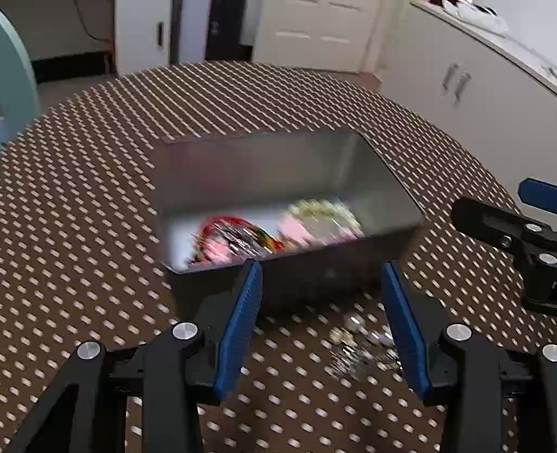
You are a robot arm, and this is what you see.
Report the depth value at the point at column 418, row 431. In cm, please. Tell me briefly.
15.8 cm from the camera.
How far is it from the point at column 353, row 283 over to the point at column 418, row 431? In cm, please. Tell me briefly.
Estimated: 10.4 cm.
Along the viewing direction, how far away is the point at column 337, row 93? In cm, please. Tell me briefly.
Approximately 41.8 cm.
